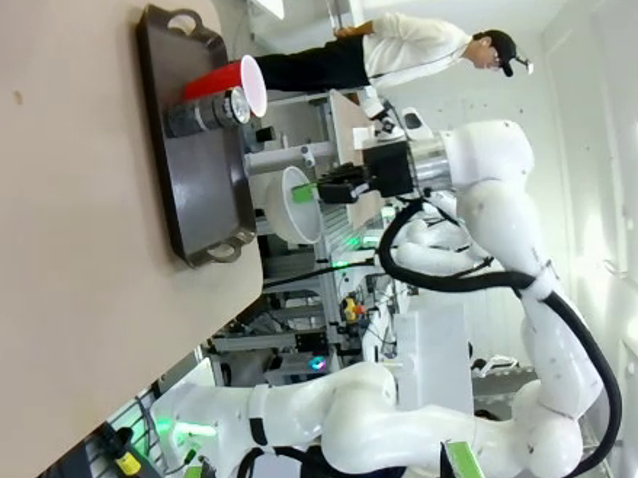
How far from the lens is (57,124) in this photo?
1.840 feet

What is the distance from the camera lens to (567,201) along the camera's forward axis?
166.93 inches

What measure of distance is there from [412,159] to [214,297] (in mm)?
379

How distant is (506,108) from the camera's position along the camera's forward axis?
14.041 ft

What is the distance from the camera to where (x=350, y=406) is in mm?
752

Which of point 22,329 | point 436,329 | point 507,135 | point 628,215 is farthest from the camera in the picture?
point 628,215

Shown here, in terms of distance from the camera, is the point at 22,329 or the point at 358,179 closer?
the point at 22,329

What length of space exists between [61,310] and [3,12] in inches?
13.67

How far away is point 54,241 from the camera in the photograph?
1.787 ft

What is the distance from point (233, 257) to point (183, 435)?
29.9 cm

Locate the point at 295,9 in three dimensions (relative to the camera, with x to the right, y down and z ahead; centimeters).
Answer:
(-14.8, -163.0, 349.9)

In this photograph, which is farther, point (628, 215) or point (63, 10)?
point (628, 215)

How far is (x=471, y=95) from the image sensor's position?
4.322m

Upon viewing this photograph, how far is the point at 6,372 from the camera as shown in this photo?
44.2cm

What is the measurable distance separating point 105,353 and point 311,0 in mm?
3419

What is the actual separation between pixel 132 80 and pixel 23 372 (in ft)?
1.500

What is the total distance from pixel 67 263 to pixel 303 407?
0.438m

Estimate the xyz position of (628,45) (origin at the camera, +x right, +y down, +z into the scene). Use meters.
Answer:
(2.018, -1.286, 2.873)

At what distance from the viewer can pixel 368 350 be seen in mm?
1877

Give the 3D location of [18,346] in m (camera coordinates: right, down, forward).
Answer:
(-0.302, 0.104, 0.462)

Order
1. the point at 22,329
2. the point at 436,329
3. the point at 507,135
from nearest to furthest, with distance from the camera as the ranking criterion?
1. the point at 22,329
2. the point at 507,135
3. the point at 436,329

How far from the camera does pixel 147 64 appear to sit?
2.371 ft

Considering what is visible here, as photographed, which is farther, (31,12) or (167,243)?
(167,243)
